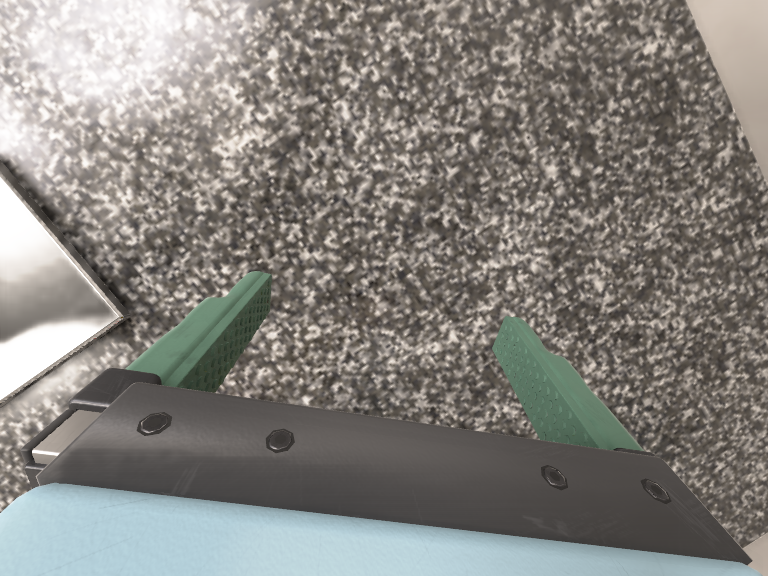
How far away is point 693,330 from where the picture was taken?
302mm

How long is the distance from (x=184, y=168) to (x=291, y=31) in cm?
13.6

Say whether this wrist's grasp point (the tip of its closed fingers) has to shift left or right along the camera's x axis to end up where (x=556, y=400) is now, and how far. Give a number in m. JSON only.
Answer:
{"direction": "right", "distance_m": 0.056}

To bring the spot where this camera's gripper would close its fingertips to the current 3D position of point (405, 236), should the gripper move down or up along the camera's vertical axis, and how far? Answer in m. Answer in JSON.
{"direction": "up", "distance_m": 0.056}

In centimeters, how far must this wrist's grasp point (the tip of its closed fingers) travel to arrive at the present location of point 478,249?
15.7

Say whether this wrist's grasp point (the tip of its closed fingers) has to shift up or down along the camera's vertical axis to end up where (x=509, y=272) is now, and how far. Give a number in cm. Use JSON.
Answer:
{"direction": "up", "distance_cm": 2.6}

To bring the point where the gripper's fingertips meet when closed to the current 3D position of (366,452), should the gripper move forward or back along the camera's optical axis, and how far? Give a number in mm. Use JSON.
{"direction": "back", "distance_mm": 96}

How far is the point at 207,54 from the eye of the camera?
0.24 metres

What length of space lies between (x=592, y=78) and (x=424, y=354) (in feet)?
0.90

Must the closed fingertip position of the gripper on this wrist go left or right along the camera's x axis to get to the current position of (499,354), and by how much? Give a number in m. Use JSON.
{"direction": "right", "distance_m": 0.053}

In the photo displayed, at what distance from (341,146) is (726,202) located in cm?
34.7

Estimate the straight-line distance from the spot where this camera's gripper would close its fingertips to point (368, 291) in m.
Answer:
0.13

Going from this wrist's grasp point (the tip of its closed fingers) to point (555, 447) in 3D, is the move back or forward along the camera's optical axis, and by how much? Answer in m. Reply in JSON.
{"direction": "back", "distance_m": 0.087}

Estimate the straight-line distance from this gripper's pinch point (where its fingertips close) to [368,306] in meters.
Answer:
0.13

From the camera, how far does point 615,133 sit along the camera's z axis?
0.892ft

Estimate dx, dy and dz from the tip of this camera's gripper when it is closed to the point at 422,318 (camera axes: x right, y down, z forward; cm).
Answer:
(3.2, 1.5, 13.1)

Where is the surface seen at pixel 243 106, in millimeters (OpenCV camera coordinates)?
(-111, -143, 251)

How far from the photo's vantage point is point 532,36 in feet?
0.84

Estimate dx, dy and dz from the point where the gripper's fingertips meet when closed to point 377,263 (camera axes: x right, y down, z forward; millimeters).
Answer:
(-8, -33, 122)

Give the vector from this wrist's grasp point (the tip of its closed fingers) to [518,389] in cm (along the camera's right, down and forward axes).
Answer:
(5.3, 3.0, -2.2)
